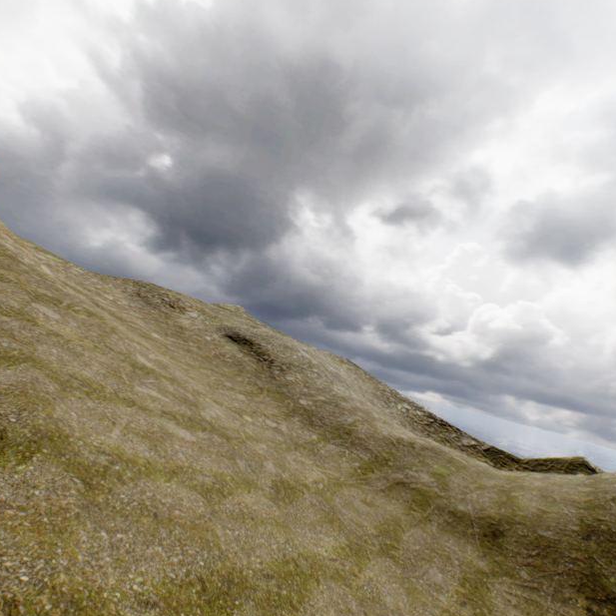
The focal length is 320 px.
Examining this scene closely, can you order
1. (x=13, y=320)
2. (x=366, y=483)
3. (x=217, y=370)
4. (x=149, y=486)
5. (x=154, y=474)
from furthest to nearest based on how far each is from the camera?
1. (x=217, y=370)
2. (x=366, y=483)
3. (x=13, y=320)
4. (x=154, y=474)
5. (x=149, y=486)

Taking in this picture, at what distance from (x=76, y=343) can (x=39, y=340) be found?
1.50 m

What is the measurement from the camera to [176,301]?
128 feet

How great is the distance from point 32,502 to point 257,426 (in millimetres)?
12021

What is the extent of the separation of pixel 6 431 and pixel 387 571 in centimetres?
1088

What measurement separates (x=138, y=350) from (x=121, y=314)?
11785 mm

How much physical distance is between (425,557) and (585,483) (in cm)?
1158

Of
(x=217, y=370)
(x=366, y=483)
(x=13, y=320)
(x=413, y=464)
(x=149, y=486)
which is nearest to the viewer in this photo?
(x=149, y=486)

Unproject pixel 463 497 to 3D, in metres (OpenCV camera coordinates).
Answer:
(7.60, 9.30, 15.62)

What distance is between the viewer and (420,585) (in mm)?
10030

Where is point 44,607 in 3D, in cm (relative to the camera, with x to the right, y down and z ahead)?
(-336, 383, 408)

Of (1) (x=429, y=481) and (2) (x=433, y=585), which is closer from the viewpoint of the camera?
(2) (x=433, y=585)

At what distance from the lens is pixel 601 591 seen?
1070cm

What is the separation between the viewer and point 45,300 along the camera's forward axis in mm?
12711

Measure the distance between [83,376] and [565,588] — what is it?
17132mm

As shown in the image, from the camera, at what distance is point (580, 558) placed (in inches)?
465

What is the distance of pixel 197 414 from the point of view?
12.9 meters

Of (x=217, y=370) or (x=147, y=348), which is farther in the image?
(x=217, y=370)

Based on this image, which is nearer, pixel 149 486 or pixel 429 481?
pixel 149 486

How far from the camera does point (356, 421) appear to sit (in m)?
21.8

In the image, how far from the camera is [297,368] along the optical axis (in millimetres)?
29307

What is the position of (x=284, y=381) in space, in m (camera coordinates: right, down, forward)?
(-1.91, 5.97, 25.52)

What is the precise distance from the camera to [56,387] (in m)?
8.04
